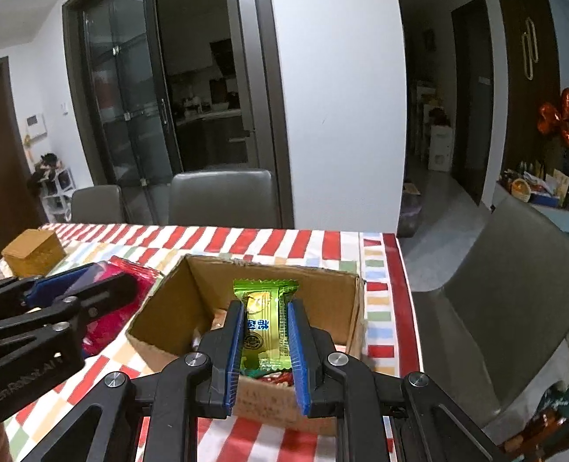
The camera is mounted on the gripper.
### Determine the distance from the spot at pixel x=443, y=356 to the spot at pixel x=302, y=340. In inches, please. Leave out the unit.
27.0

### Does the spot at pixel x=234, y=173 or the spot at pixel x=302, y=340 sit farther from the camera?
spot at pixel x=234, y=173

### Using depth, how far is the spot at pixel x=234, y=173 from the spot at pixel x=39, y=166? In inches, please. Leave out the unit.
81.7

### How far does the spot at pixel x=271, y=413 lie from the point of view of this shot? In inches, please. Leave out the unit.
9.1

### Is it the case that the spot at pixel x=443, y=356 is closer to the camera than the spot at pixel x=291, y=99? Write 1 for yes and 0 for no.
1

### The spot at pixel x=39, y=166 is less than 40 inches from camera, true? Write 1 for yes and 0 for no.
0

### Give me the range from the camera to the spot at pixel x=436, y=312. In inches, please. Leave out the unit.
26.6

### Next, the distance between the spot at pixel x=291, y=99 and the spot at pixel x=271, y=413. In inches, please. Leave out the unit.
49.9

